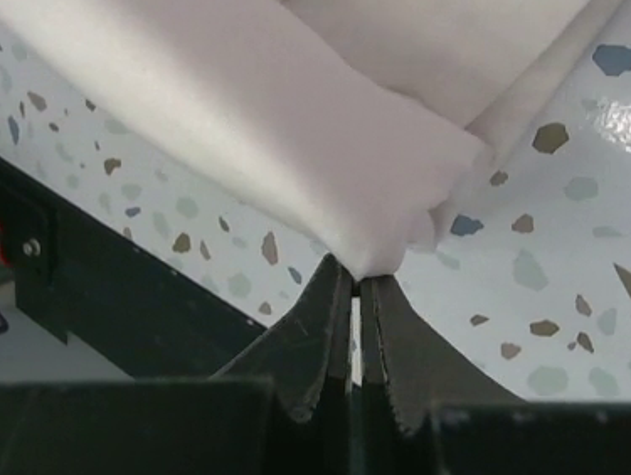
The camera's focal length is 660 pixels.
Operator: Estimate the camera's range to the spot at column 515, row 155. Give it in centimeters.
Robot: approx. 28.1 cm
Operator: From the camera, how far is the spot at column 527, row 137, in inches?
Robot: approx. 10.8 in
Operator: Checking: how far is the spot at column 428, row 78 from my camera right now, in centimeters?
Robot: approx. 27.7 cm
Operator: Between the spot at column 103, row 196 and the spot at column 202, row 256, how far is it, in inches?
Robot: approx. 3.7 in
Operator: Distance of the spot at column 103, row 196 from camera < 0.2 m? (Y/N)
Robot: N
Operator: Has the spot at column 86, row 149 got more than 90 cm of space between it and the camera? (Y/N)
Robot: N
